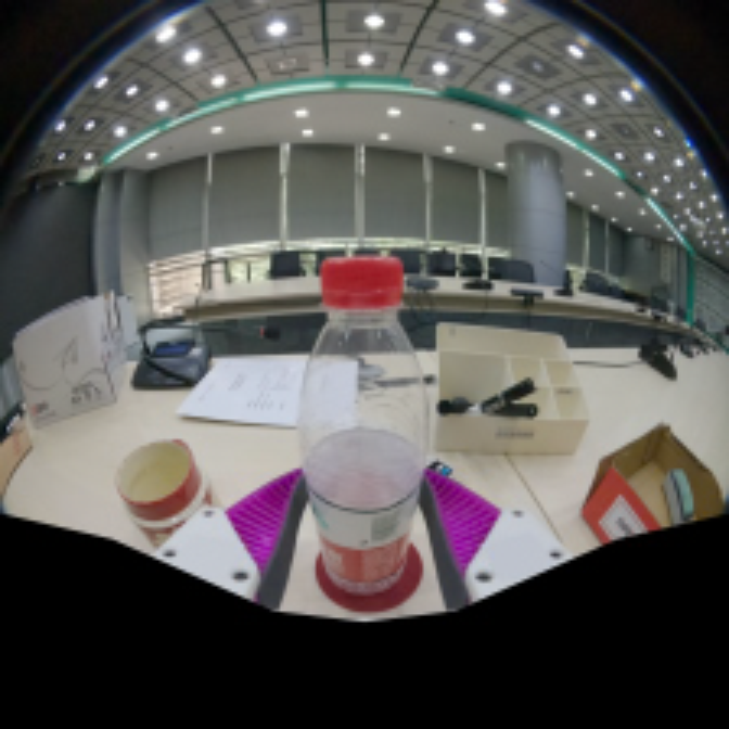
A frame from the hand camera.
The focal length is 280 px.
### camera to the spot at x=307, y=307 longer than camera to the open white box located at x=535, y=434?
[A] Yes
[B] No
[A]

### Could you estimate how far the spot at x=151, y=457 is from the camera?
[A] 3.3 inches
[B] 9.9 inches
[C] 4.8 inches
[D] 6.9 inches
[D]

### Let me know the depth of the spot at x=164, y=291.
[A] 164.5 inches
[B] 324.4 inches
[A]

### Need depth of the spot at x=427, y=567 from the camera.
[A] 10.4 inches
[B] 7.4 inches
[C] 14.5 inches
[B]

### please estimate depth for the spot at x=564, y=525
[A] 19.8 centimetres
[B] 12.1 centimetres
[A]

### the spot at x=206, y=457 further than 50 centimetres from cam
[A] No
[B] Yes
[A]

